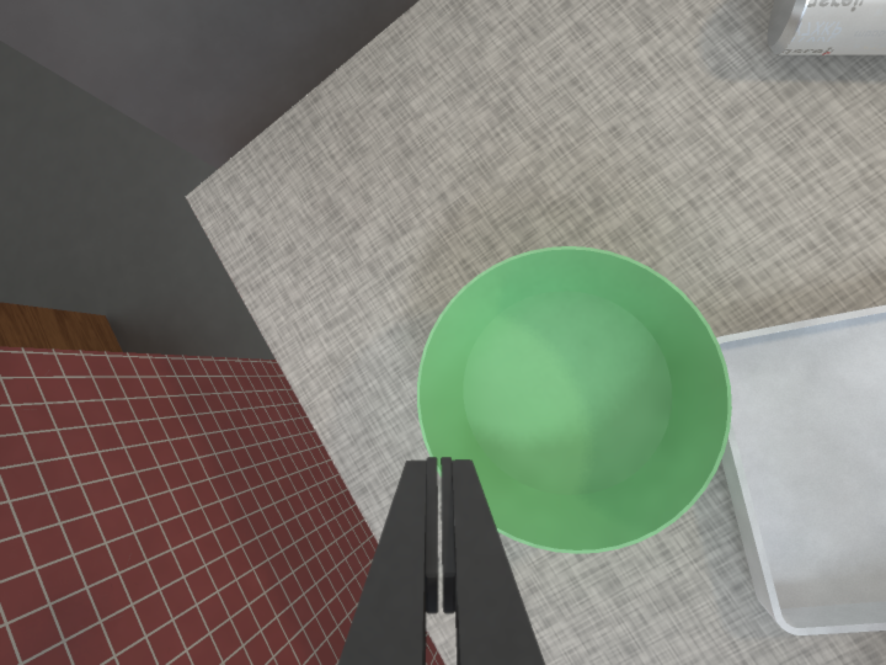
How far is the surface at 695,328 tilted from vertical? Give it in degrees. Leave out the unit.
3

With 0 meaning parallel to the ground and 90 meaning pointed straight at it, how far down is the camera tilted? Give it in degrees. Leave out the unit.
75

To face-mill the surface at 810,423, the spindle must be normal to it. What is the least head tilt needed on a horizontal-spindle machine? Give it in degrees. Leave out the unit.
90

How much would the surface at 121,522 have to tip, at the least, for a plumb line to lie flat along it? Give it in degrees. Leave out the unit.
0

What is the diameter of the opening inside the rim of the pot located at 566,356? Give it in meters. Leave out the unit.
0.15

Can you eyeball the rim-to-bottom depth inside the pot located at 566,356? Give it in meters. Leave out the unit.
0.07

